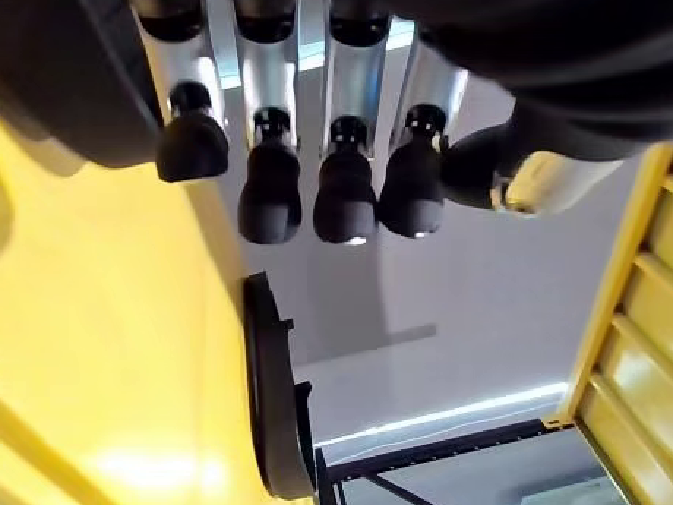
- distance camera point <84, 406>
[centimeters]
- Around 16.2 cm.
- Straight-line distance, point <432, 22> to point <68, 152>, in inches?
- approx 7.0 in
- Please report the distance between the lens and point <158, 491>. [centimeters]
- It's roughly 20.7 cm from the lens.
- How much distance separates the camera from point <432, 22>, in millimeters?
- It's about 64 mm away.
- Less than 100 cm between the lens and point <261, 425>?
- yep
